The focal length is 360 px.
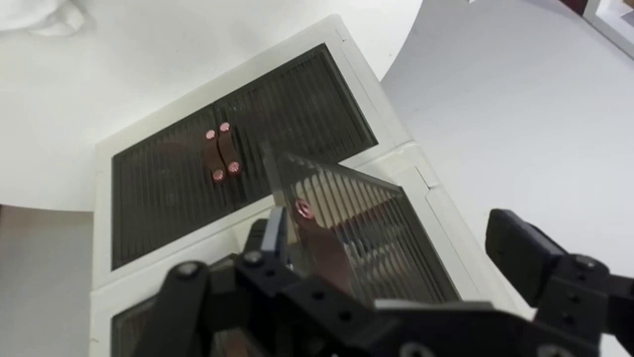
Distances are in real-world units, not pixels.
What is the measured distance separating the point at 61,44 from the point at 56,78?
57mm

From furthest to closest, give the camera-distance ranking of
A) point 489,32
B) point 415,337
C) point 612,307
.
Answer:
point 489,32, point 612,307, point 415,337

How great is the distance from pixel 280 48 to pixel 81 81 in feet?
0.929

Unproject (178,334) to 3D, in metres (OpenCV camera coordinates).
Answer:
(-0.032, 0.036, 0.084)

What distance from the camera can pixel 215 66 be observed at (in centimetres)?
55.2

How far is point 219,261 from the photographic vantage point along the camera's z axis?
428mm

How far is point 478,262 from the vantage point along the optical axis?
328mm

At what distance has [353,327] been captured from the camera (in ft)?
0.267

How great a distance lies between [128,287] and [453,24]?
887 mm

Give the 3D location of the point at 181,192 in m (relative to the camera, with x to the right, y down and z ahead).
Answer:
(-0.189, 0.019, 0.505)

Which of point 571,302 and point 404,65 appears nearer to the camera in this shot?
point 571,302

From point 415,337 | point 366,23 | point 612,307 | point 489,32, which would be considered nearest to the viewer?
point 415,337

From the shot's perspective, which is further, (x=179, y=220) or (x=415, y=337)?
(x=179, y=220)

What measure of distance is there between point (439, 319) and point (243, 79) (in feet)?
1.685

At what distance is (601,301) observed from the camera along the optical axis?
0.091 m

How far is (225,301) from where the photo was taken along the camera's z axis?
11.0 cm

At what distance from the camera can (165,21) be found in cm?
47.3

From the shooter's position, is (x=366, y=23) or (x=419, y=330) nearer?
(x=419, y=330)

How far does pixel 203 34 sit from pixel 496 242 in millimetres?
479

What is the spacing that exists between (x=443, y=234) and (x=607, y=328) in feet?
0.773

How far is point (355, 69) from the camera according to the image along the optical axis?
0.479 m

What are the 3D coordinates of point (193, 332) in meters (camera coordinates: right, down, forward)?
(-0.029, 0.036, 0.085)

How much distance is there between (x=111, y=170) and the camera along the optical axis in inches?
22.60
